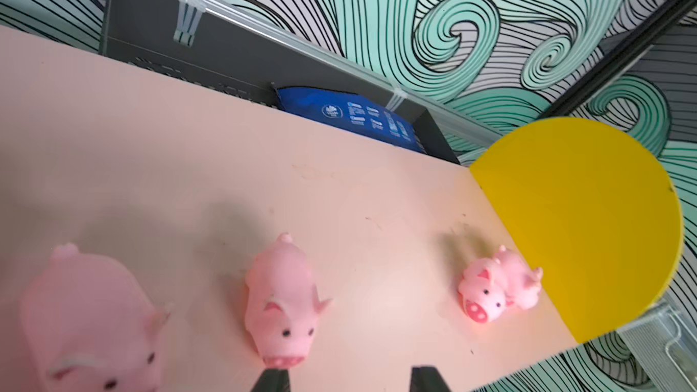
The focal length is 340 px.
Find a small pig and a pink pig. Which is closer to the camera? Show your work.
Small pig: at (286, 307), depth: about 13.2 cm
Pink pig: at (92, 320), depth: about 9.5 cm
Comparison: 9.5 < 13.2
Closer: pink pig
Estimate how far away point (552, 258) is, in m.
0.331
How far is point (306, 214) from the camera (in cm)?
20.9
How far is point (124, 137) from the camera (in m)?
0.168
